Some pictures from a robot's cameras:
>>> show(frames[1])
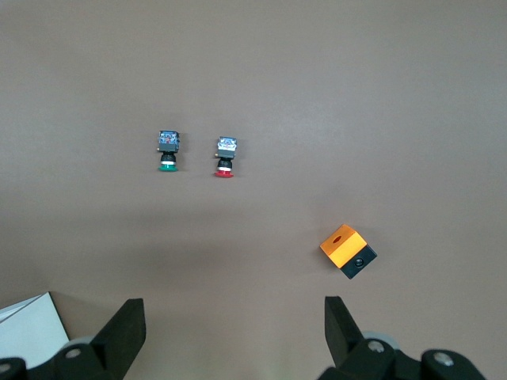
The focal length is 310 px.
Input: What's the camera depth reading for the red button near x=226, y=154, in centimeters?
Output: Around 61.0 cm.
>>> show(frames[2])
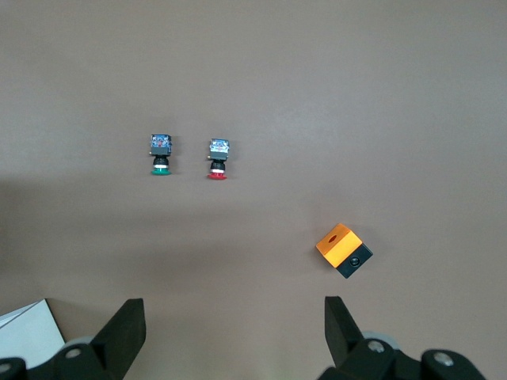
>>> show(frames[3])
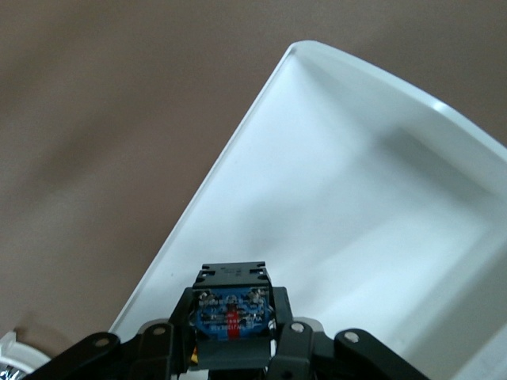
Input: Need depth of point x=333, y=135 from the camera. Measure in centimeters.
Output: Around 21.9 cm.
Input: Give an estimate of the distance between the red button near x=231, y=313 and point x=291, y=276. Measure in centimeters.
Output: Around 12.9 cm.
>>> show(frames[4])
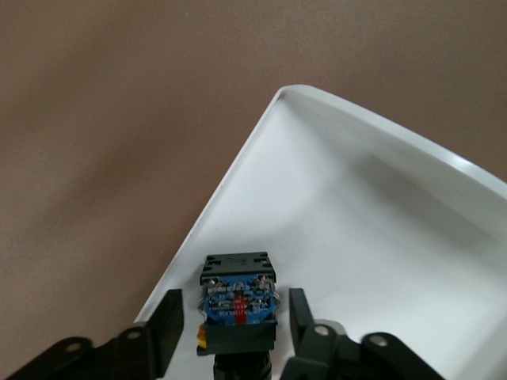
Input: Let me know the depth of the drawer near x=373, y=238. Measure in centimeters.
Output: Around 18.4 cm.
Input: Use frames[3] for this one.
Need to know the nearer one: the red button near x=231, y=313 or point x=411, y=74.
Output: The red button near x=231, y=313.
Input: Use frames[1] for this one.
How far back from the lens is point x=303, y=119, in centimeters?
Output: Around 63.5 cm.
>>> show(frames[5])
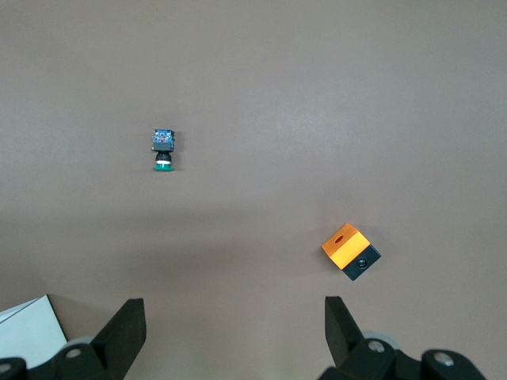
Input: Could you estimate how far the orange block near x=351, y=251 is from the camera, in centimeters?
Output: Around 56.0 cm.
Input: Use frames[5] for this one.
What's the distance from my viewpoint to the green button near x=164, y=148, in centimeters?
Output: Around 59.1 cm.
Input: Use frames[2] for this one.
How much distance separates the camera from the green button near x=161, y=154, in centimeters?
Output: Around 60.7 cm.
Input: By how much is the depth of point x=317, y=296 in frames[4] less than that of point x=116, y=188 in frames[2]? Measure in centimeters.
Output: 45.2 cm.
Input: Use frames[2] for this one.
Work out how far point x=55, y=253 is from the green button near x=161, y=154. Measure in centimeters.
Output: Around 32.1 cm.
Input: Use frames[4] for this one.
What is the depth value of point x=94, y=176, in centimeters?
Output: Around 30.6 cm.
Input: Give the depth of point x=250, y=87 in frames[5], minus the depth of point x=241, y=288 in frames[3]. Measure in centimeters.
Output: 47.6 cm.
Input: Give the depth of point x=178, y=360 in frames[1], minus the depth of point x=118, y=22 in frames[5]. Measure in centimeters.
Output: 9.3 cm.
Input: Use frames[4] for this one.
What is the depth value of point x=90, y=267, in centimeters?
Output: Around 32.4 cm.
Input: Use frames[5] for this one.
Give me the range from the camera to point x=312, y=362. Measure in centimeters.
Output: Around 67.1 cm.
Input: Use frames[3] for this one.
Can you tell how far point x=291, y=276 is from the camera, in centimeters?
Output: Around 24.5 cm.
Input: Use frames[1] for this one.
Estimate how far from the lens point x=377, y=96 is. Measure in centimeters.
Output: Around 63.3 cm.
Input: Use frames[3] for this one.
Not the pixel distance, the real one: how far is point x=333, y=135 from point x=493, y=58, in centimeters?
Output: Around 25.6 cm.
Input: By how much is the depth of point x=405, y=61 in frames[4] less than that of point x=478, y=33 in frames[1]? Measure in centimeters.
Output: 32.4 cm.
